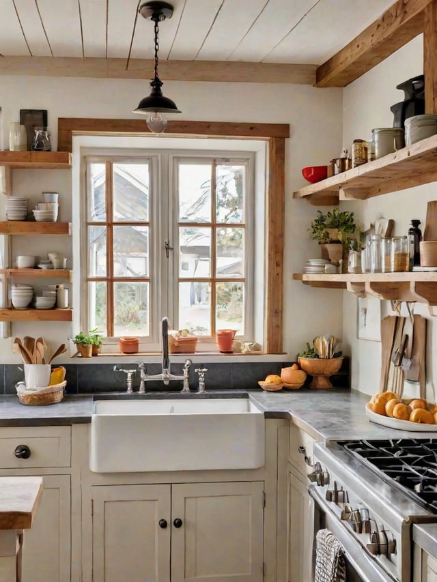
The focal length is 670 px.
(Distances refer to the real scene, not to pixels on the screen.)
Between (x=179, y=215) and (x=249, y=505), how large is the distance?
1696mm

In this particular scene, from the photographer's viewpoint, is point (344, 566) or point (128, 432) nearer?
point (344, 566)

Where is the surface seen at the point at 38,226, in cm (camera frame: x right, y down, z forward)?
(-92, -33, 339)

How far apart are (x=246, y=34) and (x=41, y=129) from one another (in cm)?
115

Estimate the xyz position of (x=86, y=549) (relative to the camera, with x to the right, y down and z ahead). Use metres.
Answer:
(-0.58, 1.15, 2.95)

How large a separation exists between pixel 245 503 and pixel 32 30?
7.81 ft

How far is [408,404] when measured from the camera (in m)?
2.78

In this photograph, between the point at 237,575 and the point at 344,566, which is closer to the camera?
the point at 344,566

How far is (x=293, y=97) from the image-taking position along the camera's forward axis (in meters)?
3.69

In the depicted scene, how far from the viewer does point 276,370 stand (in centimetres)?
369

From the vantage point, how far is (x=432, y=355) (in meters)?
2.75

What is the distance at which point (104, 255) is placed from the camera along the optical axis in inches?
152

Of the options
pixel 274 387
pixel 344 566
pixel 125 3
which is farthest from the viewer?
pixel 274 387

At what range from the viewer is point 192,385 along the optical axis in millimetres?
3652

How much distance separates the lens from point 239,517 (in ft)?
9.89

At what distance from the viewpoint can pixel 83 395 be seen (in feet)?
11.4

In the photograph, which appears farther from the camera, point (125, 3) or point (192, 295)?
point (192, 295)

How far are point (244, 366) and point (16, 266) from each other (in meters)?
1.33

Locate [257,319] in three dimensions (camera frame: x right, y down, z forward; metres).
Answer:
(0.23, 0.17, 3.86)

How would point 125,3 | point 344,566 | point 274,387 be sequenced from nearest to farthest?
point 344,566
point 125,3
point 274,387

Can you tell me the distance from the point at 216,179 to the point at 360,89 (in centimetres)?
96

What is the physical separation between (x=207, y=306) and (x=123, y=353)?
0.58 m

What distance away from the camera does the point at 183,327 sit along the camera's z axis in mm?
3900
